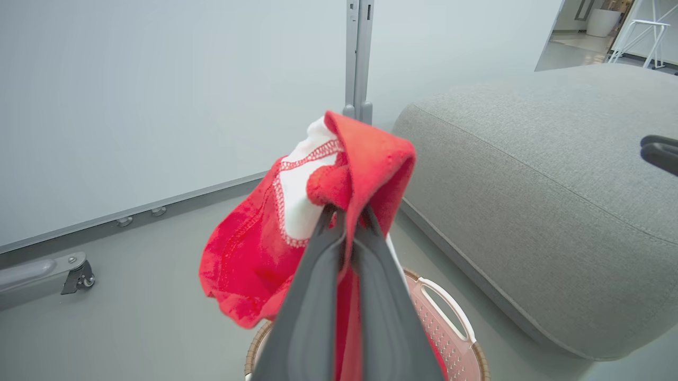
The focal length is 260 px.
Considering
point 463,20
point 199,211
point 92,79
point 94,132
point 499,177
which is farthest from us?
point 463,20

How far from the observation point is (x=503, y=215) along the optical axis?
0.41 meters

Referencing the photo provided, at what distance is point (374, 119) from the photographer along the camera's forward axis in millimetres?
872

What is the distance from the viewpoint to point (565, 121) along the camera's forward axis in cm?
43.6

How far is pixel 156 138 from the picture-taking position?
587 mm

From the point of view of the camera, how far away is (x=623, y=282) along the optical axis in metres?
0.30

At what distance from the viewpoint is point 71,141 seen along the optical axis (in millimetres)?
506

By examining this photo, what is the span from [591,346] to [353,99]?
2.416 ft

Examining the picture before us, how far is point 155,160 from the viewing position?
2.002ft

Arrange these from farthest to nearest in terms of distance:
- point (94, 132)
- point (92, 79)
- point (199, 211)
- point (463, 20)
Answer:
point (463, 20)
point (199, 211)
point (94, 132)
point (92, 79)

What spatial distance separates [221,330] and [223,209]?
0.35 metres

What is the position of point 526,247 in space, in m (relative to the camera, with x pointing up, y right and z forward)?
(-0.098, 0.284, 0.385)

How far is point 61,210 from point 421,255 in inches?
33.76

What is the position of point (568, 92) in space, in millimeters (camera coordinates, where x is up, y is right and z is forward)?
(195, 496, 539)

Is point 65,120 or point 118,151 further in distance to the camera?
point 118,151

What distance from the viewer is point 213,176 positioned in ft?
2.32

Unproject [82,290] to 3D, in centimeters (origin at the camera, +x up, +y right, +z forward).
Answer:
(-24.3, -57.5, 54.7)

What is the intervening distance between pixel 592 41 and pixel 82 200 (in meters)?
5.47

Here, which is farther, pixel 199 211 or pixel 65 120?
pixel 199 211

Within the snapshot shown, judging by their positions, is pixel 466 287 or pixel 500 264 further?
pixel 466 287

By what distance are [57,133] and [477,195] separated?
2.673 ft

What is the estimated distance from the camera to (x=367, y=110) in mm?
827

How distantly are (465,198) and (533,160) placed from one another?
12.0cm
